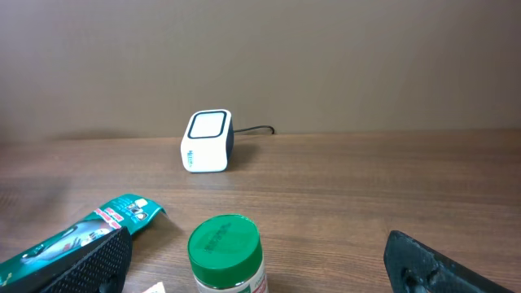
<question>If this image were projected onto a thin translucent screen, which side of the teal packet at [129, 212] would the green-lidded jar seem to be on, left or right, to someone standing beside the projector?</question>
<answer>right</answer>
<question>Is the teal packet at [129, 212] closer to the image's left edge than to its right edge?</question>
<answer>yes</answer>
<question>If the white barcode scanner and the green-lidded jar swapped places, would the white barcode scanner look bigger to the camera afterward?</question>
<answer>yes</answer>
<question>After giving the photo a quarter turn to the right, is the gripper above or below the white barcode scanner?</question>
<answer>below</answer>
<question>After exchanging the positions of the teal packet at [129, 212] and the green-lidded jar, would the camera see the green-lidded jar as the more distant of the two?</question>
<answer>yes</answer>
